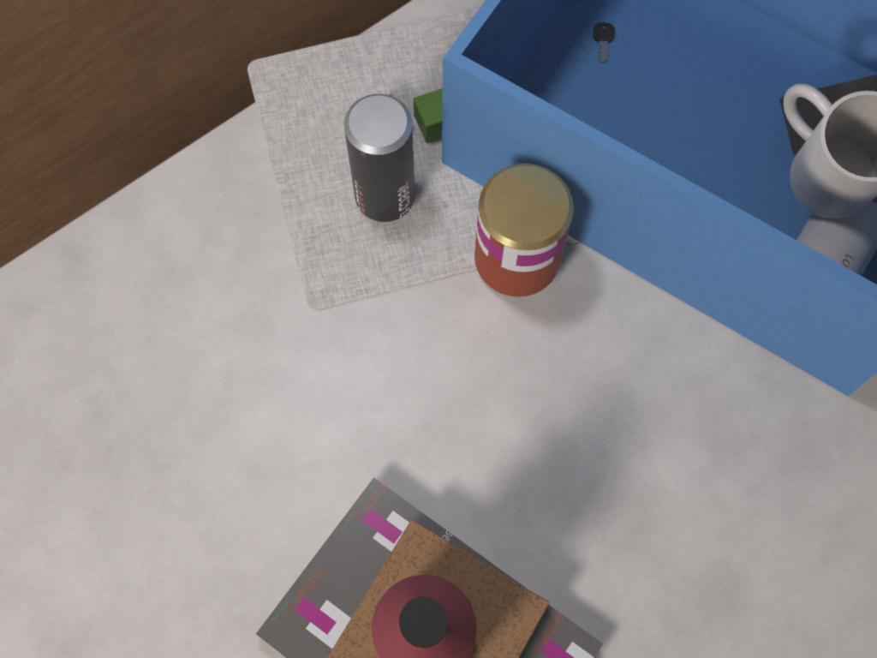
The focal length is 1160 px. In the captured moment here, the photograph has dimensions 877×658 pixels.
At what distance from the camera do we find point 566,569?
0.916 meters

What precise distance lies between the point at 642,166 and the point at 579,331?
0.187 meters

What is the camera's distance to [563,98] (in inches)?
41.28

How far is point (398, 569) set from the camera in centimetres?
87.3

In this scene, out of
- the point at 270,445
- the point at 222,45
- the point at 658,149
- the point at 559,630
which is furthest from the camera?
the point at 222,45

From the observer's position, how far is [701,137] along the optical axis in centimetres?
103.6

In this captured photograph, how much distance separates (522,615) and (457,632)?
0.138 metres

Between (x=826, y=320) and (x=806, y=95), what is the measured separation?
173mm

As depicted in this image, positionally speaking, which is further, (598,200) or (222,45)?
(222,45)

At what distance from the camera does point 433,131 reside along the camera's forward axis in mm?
1020

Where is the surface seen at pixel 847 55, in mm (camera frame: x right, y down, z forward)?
(375, -251, 1060)

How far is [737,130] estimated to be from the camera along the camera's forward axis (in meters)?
1.038

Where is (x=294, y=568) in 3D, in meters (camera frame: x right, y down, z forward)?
(-0.114, 0.189, 0.915)

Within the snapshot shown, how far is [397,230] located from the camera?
100.9 centimetres

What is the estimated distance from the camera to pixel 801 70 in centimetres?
105.9

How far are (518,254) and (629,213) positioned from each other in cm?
9.5

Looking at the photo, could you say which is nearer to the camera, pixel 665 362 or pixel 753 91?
pixel 665 362
